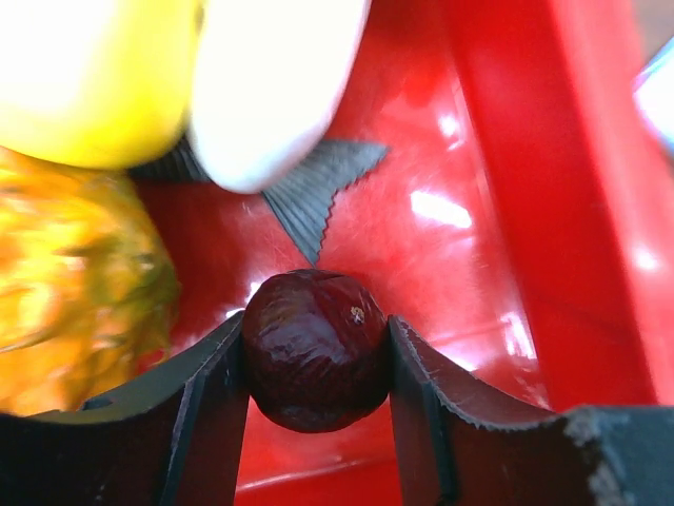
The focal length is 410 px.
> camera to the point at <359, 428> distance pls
18.5 centimeters.
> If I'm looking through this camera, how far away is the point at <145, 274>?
12.6 centimeters.
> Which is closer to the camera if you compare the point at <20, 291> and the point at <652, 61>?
The point at <20, 291>.
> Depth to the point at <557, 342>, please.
14.9 centimeters.
